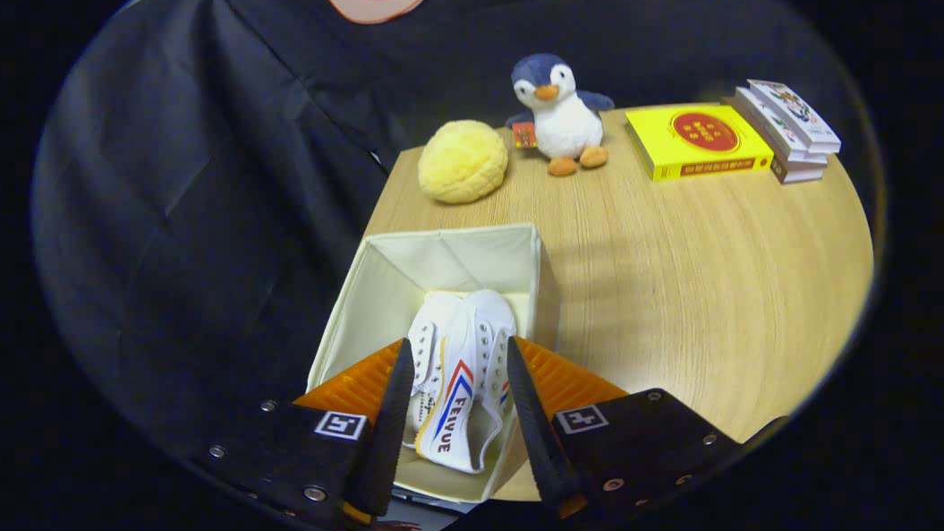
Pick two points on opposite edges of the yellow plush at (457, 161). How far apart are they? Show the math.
Real span ~ 14.6 cm
Edges: (419, 161), (506, 161)
Span in pixels = 506 - 419 = 87 px
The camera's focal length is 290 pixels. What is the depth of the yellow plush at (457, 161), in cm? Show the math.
Distance from the camera = focal length * real span / span in pixels = 290 * 14.6 / 87 = 48.7 cm
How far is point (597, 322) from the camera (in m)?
0.296
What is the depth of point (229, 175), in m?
0.648
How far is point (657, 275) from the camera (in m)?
0.297
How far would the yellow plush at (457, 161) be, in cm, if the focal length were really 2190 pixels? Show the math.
Distance from the camera = focal length * real span / span in pixels = 2190 * 14.6 / 87 = 367.5 cm
